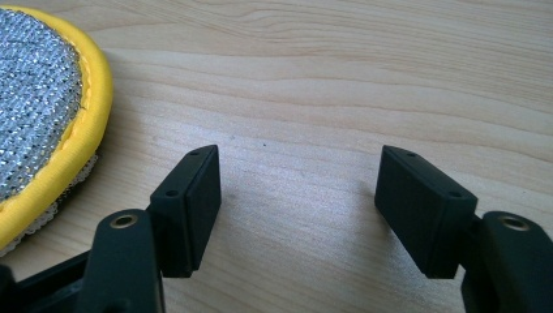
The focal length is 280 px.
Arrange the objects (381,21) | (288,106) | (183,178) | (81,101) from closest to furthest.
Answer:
1. (183,178)
2. (81,101)
3. (288,106)
4. (381,21)

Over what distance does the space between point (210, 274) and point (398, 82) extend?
0.392 ft

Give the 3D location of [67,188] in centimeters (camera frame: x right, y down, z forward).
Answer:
(-7.0, 1.1, 9.4)

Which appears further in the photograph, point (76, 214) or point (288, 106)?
point (288, 106)

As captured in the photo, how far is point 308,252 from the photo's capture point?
3.87 inches

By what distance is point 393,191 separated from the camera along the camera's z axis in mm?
83

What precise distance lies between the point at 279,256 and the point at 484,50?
0.152 m

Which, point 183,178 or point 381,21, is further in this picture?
point 381,21

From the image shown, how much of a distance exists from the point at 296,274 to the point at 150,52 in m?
0.128

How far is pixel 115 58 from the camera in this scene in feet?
0.472

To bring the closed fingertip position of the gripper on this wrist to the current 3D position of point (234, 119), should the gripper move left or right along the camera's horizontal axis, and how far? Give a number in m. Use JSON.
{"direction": "left", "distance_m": 0.027}

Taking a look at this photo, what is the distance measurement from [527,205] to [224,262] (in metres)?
0.116

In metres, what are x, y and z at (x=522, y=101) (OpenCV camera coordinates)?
(0.117, -0.026, 0.133)

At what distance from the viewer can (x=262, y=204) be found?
10.7 centimetres

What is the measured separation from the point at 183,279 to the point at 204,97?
78 mm

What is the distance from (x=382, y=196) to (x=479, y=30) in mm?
130

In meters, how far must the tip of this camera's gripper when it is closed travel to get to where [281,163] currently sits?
0.008

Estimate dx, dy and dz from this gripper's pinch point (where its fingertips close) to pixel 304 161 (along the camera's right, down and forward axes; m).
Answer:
(0.003, -0.005, 0.004)

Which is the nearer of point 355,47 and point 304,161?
point 304,161

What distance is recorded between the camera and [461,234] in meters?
0.065

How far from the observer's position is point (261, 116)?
127 millimetres

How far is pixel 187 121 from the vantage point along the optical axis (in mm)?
125

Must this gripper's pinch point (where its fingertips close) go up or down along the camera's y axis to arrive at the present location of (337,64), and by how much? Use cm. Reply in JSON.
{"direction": "up", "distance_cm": 5.3}

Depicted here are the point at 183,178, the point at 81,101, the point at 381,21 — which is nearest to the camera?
the point at 183,178

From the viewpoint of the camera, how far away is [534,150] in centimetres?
12.0

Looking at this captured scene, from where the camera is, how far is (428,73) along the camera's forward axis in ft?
0.463

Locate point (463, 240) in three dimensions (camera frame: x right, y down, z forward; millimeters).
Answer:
(43, 19, 65)
